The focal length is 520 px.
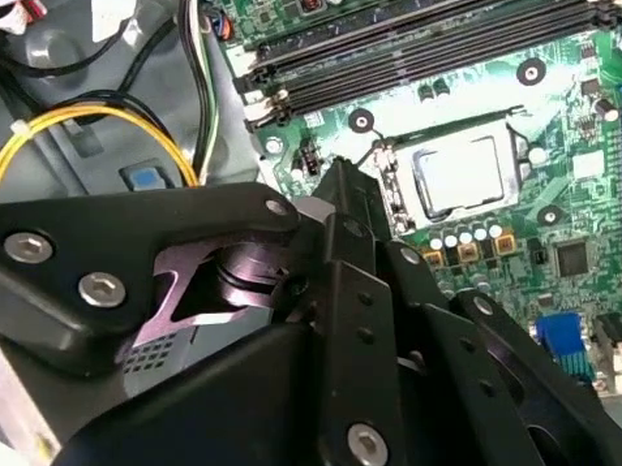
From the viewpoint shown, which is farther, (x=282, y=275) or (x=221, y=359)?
(x=282, y=275)

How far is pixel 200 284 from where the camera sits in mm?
112

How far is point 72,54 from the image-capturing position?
0.243m

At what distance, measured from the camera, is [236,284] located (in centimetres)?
11.4

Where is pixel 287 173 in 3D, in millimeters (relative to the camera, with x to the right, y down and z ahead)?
(-12, -29, 256)

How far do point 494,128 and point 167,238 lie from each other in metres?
0.179

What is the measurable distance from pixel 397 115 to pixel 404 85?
0.016 meters

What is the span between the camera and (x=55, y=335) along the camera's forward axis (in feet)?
0.229

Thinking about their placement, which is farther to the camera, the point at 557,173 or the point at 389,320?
the point at 557,173

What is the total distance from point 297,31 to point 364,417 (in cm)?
17.7

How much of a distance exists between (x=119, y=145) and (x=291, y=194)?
9.4cm

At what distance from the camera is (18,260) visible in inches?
2.83

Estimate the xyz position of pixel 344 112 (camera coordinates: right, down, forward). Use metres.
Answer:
(0.015, -0.055, 0.235)

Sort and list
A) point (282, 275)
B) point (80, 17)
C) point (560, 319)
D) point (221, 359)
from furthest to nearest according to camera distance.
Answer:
point (560, 319) > point (80, 17) > point (282, 275) > point (221, 359)

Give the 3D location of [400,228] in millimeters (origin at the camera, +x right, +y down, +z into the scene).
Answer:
(46, -2, 263)

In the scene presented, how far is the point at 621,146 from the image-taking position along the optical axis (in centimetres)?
23.1

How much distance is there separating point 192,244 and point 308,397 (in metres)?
0.038

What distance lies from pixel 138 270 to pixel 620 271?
0.267m

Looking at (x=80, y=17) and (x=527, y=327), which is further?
(x=527, y=327)

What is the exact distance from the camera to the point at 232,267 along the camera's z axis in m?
0.115

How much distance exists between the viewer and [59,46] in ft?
0.791

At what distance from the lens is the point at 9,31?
0.566 ft

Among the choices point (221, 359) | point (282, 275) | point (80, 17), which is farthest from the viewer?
point (80, 17)
